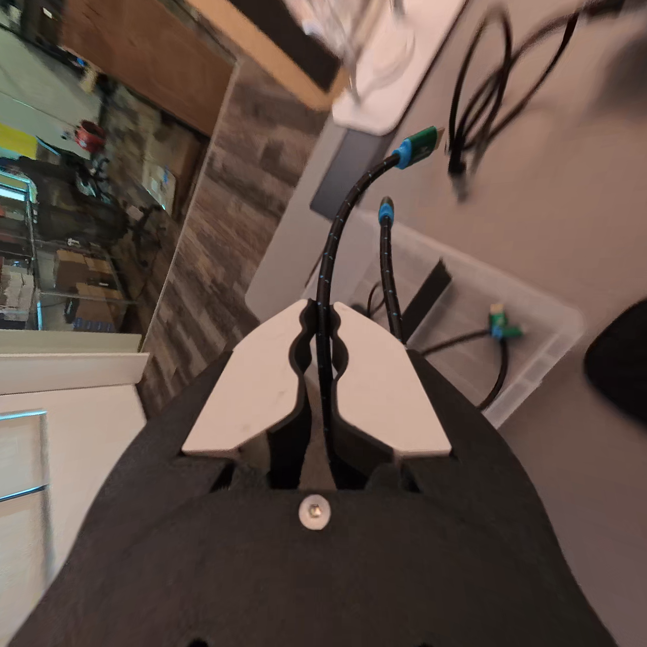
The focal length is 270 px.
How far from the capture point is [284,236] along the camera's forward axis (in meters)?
0.61

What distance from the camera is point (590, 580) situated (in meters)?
0.28

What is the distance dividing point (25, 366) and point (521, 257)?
336.7cm

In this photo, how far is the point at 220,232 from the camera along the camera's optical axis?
2180mm

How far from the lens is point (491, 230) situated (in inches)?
14.15

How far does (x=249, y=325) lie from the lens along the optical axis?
6.077ft

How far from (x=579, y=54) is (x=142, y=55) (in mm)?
2599

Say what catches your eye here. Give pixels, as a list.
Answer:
- black braided HDMI cable (324, 280)

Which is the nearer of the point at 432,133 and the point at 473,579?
the point at 473,579

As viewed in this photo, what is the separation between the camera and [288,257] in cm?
59.8

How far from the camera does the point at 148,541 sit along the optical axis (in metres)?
0.05

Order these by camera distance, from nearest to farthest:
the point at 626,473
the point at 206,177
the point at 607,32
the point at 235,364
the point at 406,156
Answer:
the point at 235,364 → the point at 406,156 → the point at 626,473 → the point at 607,32 → the point at 206,177

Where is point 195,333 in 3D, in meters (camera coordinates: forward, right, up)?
(2.319, -1.093, -0.082)

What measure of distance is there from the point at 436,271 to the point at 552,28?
26.7 cm

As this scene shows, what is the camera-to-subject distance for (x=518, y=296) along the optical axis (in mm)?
336

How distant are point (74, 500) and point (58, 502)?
0.09 meters

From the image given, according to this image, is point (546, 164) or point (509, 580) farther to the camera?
point (546, 164)

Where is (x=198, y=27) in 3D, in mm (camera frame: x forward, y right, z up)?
(2071, -950, 2256)
